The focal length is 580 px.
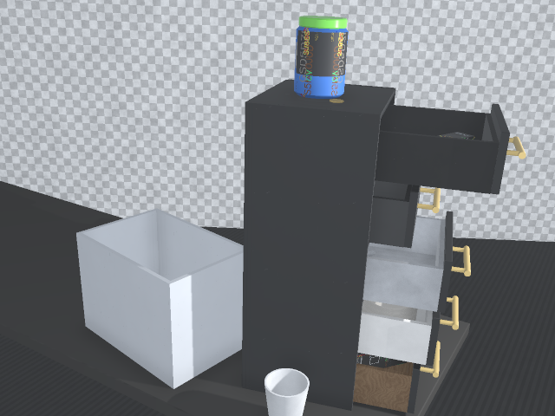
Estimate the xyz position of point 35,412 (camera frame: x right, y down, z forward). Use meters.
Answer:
(-0.885, 0.751, 2.157)

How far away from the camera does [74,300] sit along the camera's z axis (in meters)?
1.37

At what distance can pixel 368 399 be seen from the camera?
104.1cm

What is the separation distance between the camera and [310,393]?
105.4 centimetres

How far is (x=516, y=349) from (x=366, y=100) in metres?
2.08

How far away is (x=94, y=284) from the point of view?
1.19 m

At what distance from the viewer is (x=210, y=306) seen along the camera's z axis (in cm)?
109.8

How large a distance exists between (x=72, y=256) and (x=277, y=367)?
778 millimetres

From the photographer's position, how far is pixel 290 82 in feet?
3.57

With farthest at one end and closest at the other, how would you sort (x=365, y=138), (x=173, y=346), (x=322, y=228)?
(x=173, y=346) > (x=322, y=228) > (x=365, y=138)

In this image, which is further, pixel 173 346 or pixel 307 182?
pixel 173 346

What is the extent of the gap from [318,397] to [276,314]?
0.585ft

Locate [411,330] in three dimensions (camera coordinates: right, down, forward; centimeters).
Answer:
(22.4, 20.5, 97.1)

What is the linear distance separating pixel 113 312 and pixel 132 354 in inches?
3.62

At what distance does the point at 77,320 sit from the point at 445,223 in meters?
0.81

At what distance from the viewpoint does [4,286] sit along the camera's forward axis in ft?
4.65

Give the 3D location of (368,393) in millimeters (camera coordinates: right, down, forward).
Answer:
(163, 329, 1037)

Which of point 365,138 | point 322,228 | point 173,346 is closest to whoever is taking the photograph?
point 365,138

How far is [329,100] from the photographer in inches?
36.54

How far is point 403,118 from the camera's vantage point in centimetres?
106.5

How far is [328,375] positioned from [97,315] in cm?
50.4
